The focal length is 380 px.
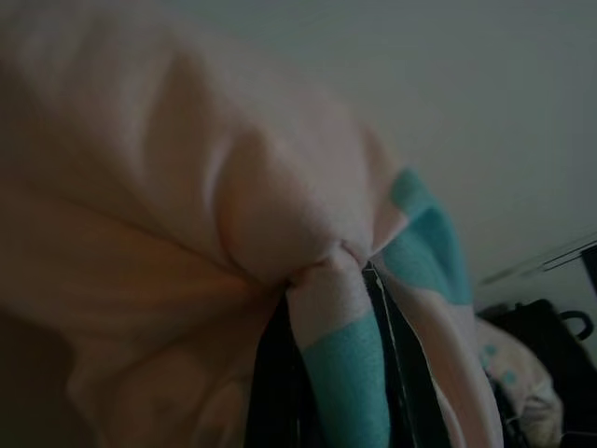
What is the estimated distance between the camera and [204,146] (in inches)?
3.06

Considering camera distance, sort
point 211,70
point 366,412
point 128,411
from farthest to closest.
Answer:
1. point 128,411
2. point 211,70
3. point 366,412

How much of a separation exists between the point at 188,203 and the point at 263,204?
17mm

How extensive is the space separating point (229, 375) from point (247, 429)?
0.104 feet

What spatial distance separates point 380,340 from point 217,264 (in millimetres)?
40

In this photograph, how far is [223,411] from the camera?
0.095 meters

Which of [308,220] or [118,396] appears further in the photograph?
[118,396]

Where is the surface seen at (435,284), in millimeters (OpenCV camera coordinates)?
(37, 17, 109)

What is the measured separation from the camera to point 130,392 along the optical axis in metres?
0.107

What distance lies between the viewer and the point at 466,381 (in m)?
0.101

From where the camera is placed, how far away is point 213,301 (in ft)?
0.295

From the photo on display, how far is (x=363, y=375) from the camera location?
0.066 m

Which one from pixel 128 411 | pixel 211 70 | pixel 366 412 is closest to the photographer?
pixel 366 412

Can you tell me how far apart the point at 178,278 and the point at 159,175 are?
26mm

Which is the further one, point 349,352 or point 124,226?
point 124,226

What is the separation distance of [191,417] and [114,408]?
0.091ft

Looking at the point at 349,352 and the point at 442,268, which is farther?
the point at 442,268

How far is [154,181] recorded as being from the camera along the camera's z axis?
79 millimetres

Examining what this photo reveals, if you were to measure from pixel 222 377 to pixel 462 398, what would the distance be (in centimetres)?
6.3

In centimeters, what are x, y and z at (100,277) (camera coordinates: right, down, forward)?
(-5.2, 1.3, 9.8)

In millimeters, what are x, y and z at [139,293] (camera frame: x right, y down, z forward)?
(-41, 17, 95)

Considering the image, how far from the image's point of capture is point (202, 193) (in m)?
0.077

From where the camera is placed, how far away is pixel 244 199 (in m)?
0.074
